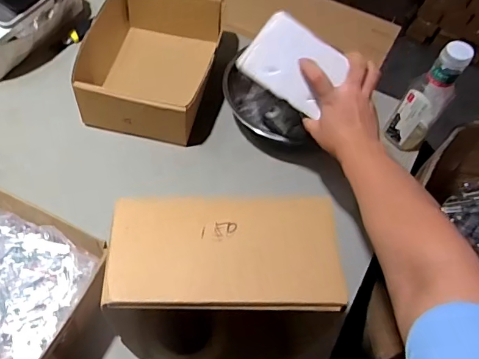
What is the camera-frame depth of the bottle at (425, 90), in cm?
70.5
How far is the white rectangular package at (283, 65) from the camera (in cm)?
59.0
